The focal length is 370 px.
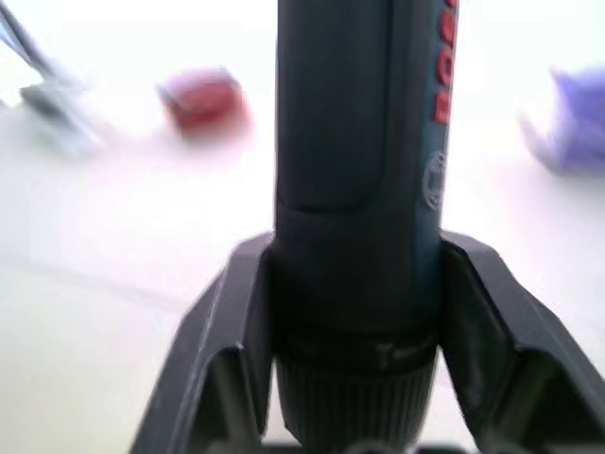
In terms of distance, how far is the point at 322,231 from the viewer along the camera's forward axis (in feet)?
0.225

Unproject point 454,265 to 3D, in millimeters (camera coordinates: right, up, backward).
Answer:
(30, -8, -72)

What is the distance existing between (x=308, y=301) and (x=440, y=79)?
4.7 centimetres

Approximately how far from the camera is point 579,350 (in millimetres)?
58

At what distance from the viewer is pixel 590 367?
5.7 cm

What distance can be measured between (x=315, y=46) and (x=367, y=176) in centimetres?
2.4

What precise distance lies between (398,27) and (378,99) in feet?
0.038

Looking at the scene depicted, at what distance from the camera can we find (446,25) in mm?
64

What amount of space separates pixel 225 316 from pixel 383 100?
0.045m

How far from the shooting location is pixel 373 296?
70 mm

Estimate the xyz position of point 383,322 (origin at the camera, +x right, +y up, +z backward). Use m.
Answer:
(0.015, -0.019, -0.071)

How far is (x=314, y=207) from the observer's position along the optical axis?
0.069 metres

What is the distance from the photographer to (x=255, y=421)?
63mm

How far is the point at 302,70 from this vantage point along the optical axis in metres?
0.065

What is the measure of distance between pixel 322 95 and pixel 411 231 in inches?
1.15

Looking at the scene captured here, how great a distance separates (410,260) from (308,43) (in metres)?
0.043

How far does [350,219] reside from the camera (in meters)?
0.067

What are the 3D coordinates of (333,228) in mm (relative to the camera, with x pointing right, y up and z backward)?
(6, -1, -68)
